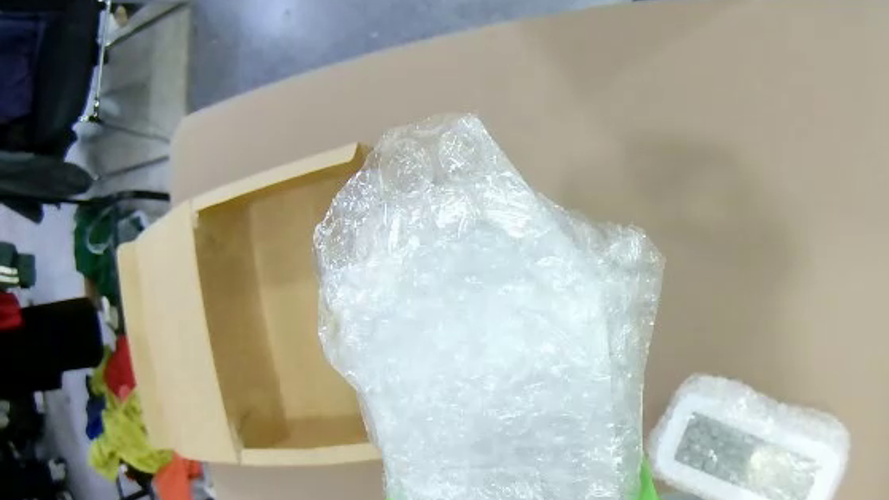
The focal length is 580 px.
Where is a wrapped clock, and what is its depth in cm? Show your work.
Pixel: (495, 392)
Edge pixels: (355, 391), (641, 391)
Apparent size = 641 - 355 = 286 px
Real size ~ 5.7 cm
Distance = focal length * real size / apparent size = 580 * 5.7 / 286 = 11.6 cm
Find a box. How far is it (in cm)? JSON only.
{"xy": [240, 327], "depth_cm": 51.1}
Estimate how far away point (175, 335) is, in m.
0.50
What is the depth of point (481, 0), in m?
1.37
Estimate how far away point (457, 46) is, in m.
0.48
